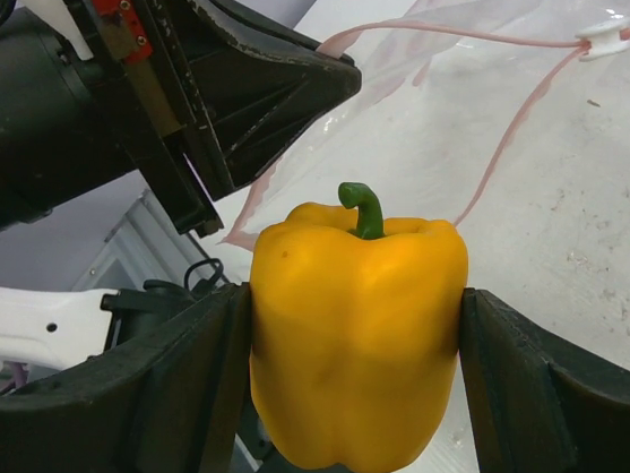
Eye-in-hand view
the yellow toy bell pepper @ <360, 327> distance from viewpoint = 12.8 cm
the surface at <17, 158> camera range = 14.7 cm
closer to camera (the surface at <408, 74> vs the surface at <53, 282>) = the surface at <408, 74>
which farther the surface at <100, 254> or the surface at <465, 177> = the surface at <100, 254>
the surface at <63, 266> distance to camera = 67.9 cm
